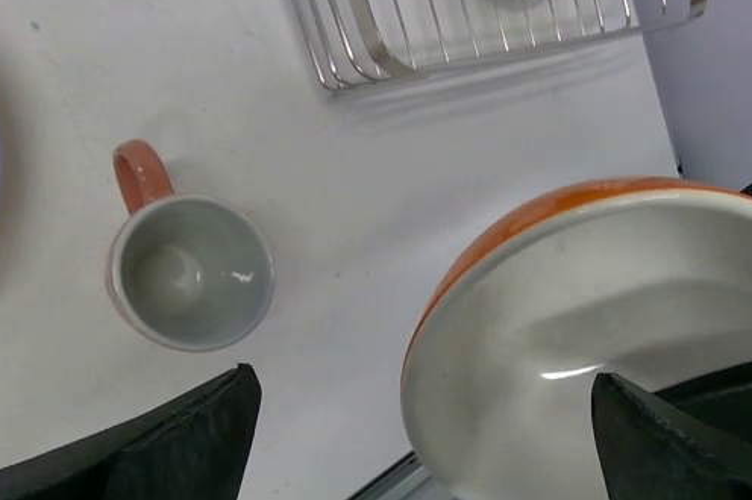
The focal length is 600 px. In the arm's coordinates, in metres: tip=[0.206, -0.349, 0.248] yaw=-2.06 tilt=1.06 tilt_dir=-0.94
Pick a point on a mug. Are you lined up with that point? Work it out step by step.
Mug: at (191, 265)
Spot straight below the gripper: (398, 378)
Gap right in the picture ≈ 0.002 m
Gap up in the picture ≈ 0.047 m
Picture right, in the arm's axes = (cos(yaw), sin(yaw)) = (cos(-2.06), sin(-2.06)) = (-0.470, -0.883)
Picture up, in the arm's axes = (-sin(yaw), cos(yaw)) = (0.883, -0.470)
Move = gap right × picture right + gap up × picture up = 0.002 × (-0.470, -0.883) + 0.047 × (0.883, -0.470) = (0.041, -0.024) m
Goal = tip + move = (0.206, -0.349) + (0.041, -0.024) = (0.247, -0.373) m
Length of the move = √(0.041² + (-0.024)²) = 0.048 m
Lined up (within 0.02 m)? 0.048 ≥ 0.02, so no
